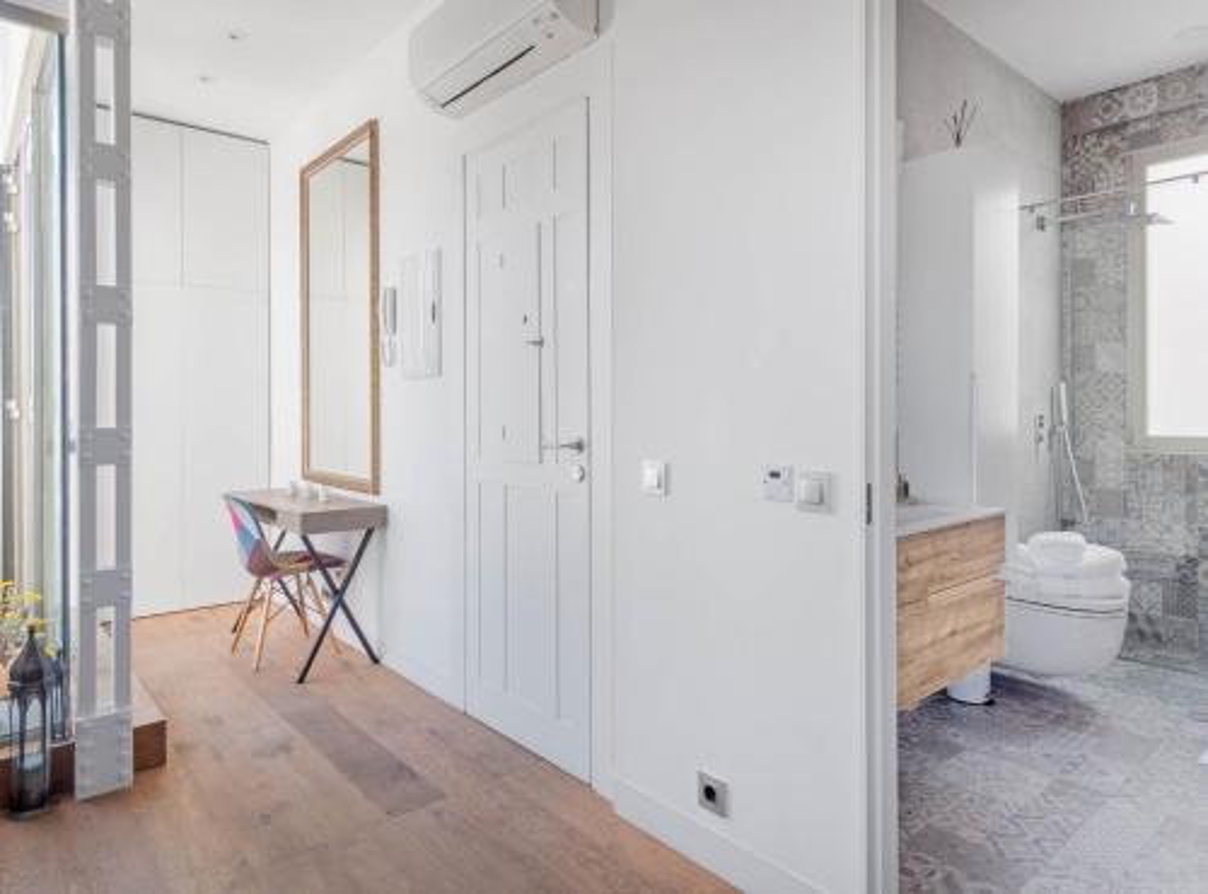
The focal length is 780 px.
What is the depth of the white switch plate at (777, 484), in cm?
187.5
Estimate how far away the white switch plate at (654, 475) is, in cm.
222.3
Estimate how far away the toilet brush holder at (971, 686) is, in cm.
311.1
